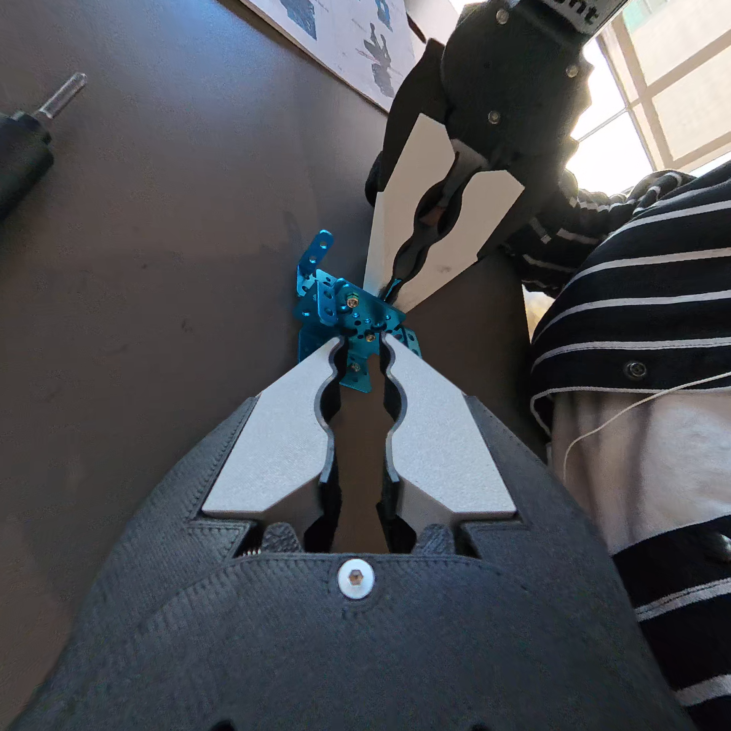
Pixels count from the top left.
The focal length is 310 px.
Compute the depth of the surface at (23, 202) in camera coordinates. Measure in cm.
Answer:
10.1 cm
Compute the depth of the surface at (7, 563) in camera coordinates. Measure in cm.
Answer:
8.2 cm
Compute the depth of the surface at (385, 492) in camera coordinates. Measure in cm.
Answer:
7.8 cm
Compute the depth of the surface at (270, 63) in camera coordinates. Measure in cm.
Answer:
18.5 cm
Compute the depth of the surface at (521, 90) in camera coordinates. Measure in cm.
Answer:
14.4 cm
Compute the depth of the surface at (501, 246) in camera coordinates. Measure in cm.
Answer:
31.0 cm
